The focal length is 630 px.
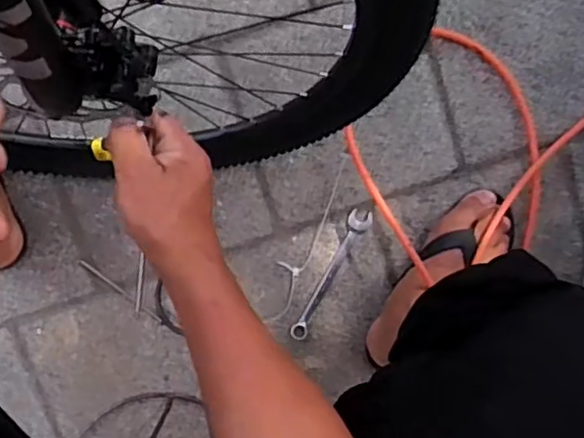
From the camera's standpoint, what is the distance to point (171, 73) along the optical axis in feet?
2.628

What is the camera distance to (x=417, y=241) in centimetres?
82.9

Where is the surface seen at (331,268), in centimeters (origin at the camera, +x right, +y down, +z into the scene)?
(4.9, 6.7, 83.1)

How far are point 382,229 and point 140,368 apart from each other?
14.90 inches

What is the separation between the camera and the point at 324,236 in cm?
82.9

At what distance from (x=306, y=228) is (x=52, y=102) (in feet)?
1.375

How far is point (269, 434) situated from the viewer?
0.378 metres

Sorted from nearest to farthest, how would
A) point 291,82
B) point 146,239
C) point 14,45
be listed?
1. point 14,45
2. point 146,239
3. point 291,82

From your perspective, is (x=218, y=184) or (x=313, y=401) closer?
(x=313, y=401)

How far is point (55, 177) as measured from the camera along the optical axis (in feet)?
2.695

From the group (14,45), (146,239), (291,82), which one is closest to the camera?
(14,45)

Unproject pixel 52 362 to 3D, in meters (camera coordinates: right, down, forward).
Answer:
(-0.326, 0.196, 0.835)

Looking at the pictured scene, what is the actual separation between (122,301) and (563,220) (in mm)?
586

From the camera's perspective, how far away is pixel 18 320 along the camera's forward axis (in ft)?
2.736

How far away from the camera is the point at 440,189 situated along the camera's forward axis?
82.6cm

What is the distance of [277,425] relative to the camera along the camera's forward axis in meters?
0.381

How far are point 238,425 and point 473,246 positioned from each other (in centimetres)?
47.5

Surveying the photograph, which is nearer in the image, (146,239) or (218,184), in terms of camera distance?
(146,239)

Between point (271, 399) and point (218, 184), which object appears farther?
point (218, 184)

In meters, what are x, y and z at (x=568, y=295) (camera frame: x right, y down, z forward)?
(0.167, 0.048, 0.389)

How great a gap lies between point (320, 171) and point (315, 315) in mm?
189

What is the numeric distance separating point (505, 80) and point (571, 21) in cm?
10.1

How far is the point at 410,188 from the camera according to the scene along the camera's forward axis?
82.7 centimetres
